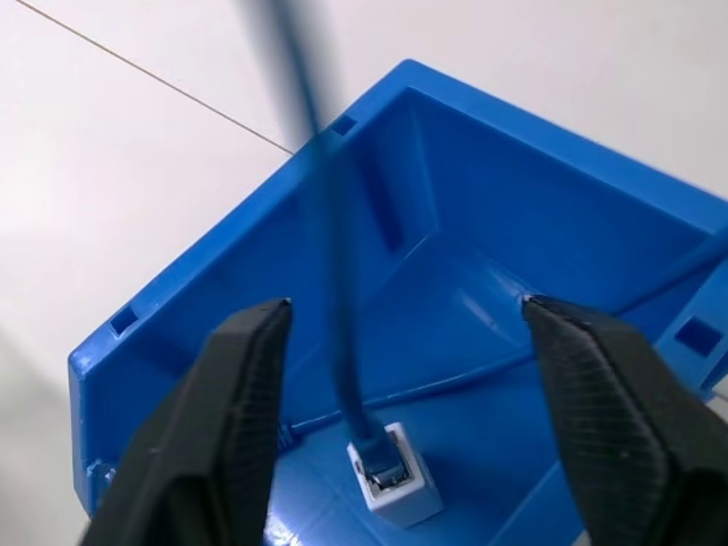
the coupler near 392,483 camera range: 15.8 cm
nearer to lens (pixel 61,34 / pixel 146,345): pixel 146,345
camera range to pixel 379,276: 22.3 cm
